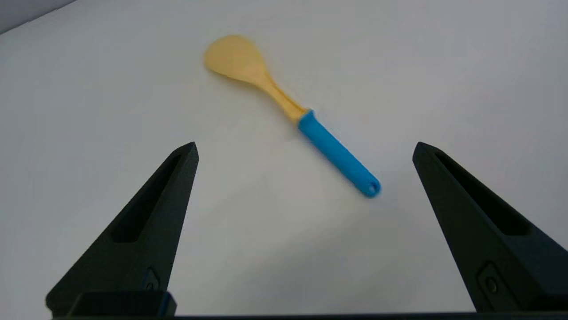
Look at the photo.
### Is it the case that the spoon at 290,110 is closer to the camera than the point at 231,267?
No

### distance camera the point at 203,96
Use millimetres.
227

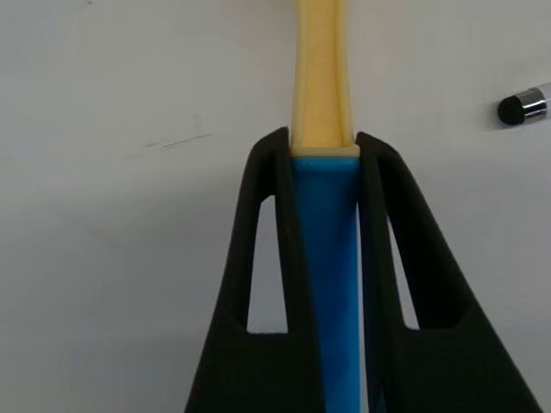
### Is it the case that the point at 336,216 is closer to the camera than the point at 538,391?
Yes

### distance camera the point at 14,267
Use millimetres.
158

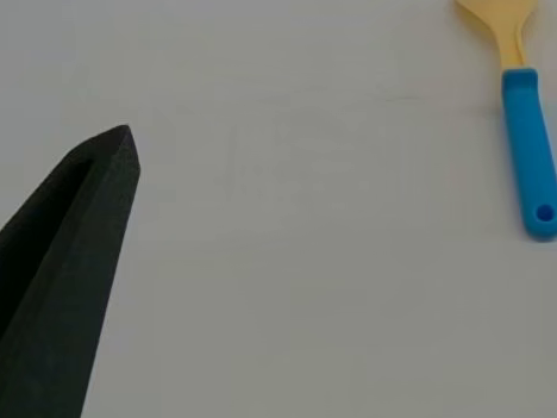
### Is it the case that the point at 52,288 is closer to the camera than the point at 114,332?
Yes

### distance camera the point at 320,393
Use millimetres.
223

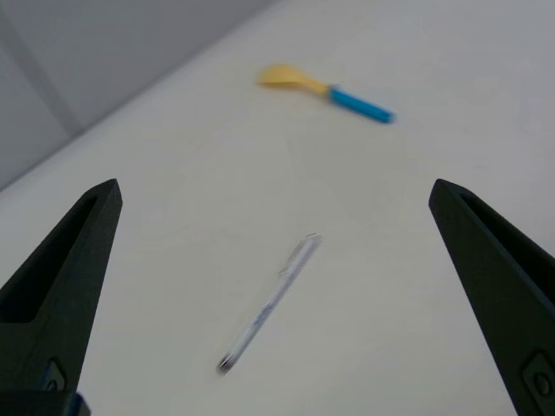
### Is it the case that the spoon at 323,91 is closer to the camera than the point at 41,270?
No

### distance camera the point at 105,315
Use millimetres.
362

